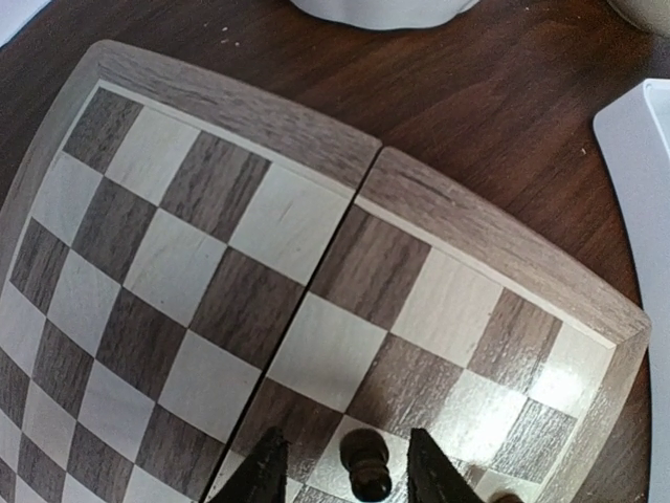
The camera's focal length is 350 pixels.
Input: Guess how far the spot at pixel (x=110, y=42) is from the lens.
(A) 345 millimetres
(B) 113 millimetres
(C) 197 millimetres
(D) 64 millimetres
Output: (B)
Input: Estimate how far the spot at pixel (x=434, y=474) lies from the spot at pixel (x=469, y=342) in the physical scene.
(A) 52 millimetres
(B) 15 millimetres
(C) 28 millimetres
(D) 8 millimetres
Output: (A)
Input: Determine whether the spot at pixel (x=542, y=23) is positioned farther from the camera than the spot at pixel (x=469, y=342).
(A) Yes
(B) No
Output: (A)
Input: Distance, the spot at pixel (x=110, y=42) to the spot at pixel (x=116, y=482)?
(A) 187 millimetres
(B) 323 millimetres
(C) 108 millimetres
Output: (A)
